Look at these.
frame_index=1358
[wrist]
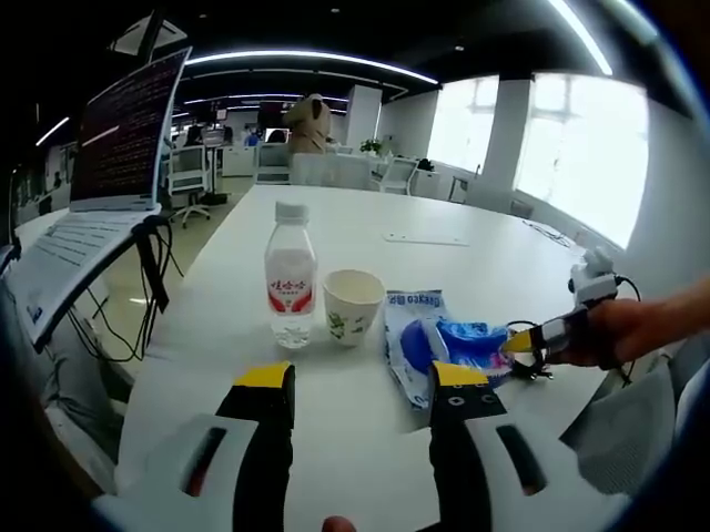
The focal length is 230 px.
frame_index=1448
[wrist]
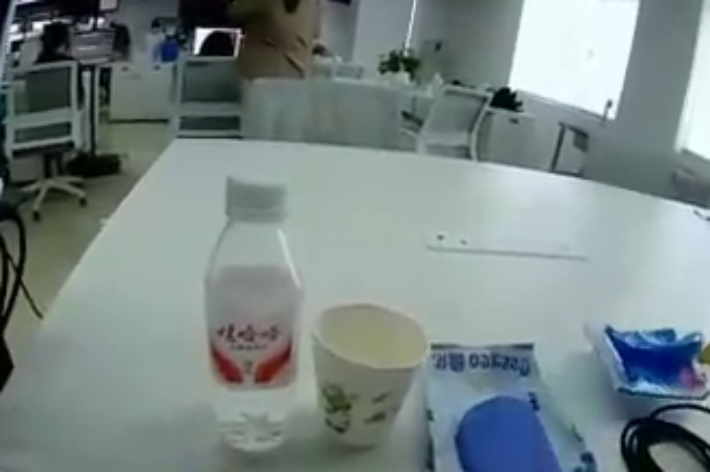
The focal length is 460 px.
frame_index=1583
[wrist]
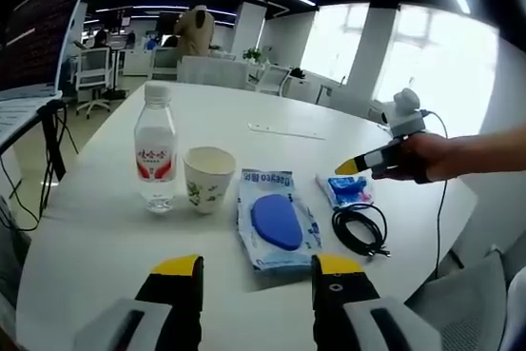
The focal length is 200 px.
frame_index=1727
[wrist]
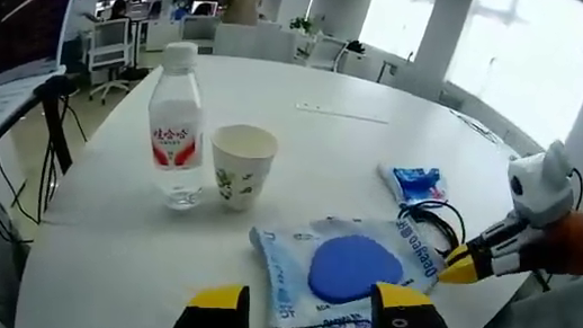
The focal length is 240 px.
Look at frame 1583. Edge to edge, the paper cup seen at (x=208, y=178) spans 6.1 centimetres.
